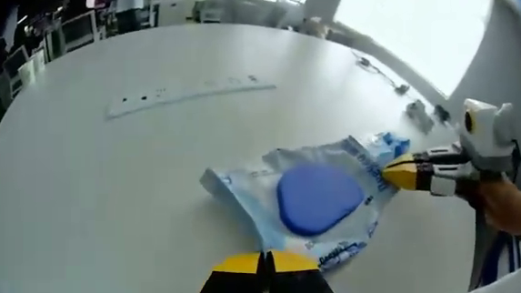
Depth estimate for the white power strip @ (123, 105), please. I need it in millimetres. 222 mm.
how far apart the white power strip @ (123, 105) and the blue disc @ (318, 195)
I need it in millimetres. 291 mm.
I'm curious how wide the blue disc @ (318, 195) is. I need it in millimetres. 72 mm.
